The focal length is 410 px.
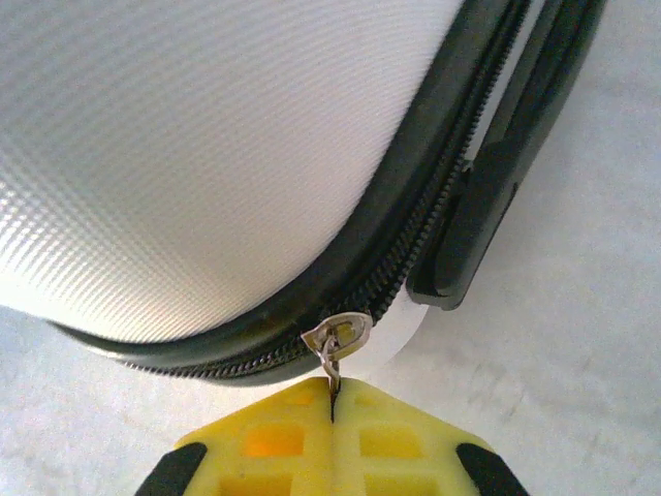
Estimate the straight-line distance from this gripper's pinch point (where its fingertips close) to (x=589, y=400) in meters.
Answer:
0.113

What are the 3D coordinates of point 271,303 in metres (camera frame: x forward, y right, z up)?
(0.076, -0.010, -0.010)

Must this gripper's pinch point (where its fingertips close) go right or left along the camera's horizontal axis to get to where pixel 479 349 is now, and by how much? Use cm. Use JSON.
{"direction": "right", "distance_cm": 6.3}

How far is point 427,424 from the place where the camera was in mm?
70

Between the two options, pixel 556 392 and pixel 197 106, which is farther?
pixel 556 392

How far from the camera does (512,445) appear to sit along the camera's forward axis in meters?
0.152

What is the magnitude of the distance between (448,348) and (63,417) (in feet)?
0.745

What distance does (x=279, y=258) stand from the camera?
0.072m

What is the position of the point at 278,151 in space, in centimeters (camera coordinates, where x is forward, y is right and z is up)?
(6.1, -0.7, 1.5)

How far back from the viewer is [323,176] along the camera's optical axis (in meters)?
0.068

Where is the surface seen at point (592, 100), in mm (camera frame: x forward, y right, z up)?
(198, 132, 73)

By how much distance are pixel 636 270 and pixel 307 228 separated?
0.511 ft

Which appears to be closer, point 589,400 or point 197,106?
point 197,106

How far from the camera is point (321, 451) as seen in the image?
61 mm

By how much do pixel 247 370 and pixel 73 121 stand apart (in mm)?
56

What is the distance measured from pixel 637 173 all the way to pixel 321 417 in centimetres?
18.4

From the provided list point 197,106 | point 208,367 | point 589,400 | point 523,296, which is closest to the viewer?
point 197,106

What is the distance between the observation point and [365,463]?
5.9cm

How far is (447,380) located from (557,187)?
4.02 inches

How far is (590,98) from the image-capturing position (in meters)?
0.199

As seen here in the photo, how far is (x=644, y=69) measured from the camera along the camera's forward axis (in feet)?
0.639

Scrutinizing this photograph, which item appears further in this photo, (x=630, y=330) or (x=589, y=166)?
(x=589, y=166)

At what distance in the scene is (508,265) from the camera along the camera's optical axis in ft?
0.591

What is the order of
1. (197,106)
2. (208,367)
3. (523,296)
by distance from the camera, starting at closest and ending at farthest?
(197,106)
(208,367)
(523,296)

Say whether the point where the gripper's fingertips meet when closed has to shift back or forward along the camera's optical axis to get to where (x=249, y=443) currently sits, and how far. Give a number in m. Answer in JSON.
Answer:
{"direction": "back", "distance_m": 0.024}

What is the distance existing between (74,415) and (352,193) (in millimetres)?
248

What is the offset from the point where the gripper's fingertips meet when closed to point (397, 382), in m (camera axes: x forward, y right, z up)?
(0.084, 0.030, -0.023)
